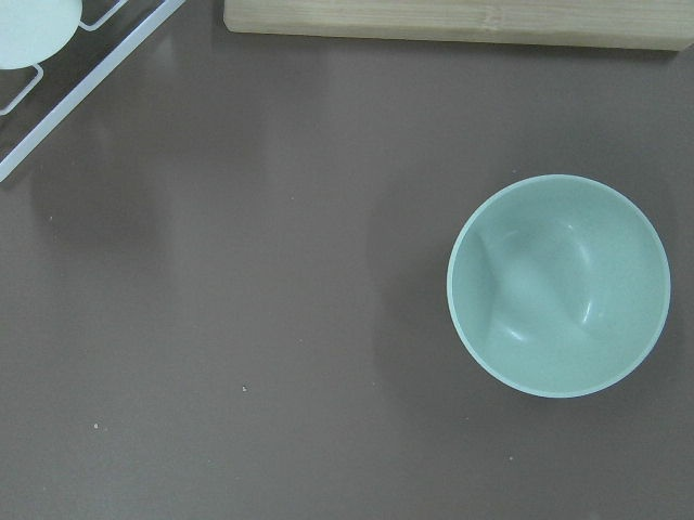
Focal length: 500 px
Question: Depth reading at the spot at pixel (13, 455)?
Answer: 14.0 inches.

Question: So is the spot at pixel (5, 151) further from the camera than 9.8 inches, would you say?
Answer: Yep.

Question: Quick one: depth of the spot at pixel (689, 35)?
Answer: 13.7 inches.

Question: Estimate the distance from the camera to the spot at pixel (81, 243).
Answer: 14.1 inches.

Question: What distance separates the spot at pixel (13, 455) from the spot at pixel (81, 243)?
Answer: 6.3 inches.

